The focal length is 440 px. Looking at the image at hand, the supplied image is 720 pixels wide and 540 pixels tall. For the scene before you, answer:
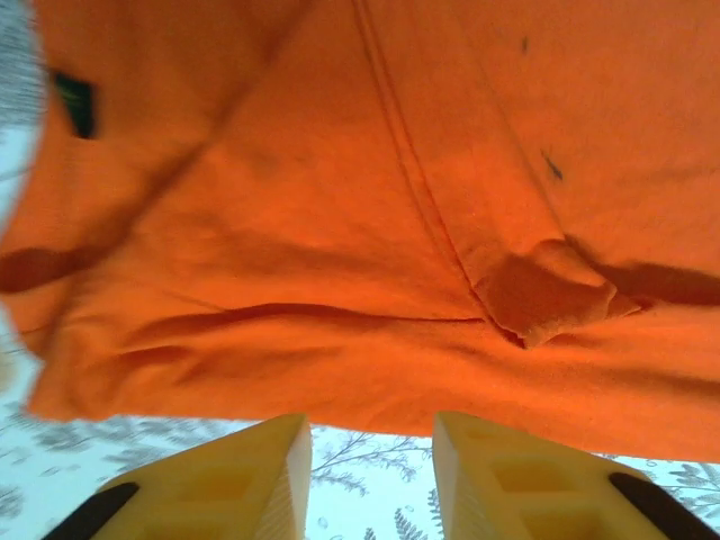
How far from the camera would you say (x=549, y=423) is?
0.206 metres

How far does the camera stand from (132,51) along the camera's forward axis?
0.146m

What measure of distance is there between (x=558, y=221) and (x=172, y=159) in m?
0.152

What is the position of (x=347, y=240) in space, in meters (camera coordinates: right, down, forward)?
(-0.007, -0.012, 0.171)

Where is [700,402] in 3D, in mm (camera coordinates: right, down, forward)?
(168, 66, 216)

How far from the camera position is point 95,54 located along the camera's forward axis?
14.5 centimetres

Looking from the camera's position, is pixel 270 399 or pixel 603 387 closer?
pixel 270 399

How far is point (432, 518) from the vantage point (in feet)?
0.715

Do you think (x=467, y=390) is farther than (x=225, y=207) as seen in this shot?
Yes

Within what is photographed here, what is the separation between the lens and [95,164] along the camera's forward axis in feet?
0.504

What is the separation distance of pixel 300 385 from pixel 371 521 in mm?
88

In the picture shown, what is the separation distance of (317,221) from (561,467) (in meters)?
0.122

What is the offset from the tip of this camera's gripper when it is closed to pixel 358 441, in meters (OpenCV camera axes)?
(-0.004, 0.044, 0.107)

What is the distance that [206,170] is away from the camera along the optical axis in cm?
15.7

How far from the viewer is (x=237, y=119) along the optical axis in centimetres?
15.5

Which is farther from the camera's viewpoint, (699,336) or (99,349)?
(699,336)

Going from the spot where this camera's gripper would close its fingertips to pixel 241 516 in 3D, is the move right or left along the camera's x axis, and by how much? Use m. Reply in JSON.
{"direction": "left", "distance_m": 0.017}

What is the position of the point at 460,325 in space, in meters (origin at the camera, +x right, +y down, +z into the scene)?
(0.041, 0.023, 0.185)

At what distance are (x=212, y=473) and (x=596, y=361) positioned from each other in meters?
0.185

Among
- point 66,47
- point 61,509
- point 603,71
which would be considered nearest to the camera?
point 66,47

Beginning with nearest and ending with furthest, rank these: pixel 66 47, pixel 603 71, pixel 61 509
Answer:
pixel 66 47
pixel 603 71
pixel 61 509

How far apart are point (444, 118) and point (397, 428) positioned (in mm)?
133

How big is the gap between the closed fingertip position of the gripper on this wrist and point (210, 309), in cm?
9.5

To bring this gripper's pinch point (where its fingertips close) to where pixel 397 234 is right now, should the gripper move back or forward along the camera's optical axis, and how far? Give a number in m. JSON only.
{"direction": "forward", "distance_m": 0.079}

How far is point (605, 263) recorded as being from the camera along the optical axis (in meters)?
0.188

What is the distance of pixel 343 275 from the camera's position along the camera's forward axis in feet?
0.573

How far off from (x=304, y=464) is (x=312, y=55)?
131 millimetres
